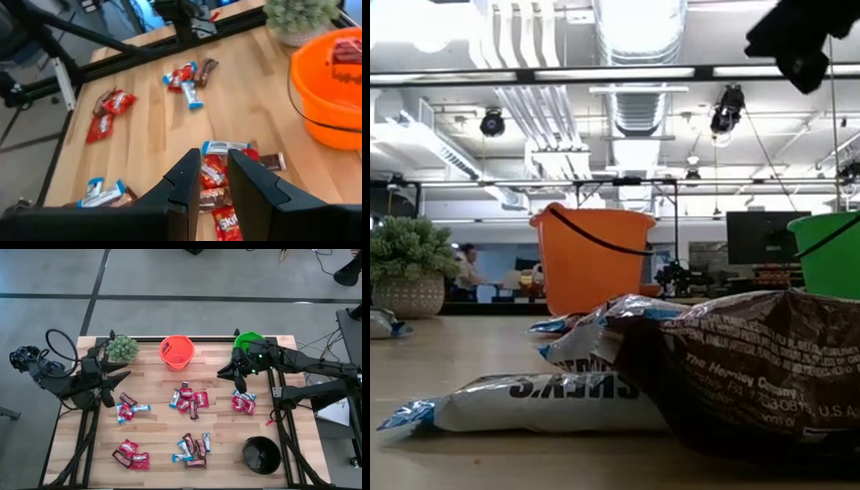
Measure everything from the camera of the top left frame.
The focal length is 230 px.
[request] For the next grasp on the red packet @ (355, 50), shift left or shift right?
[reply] Right
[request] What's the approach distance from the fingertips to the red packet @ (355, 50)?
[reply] About 0.270m
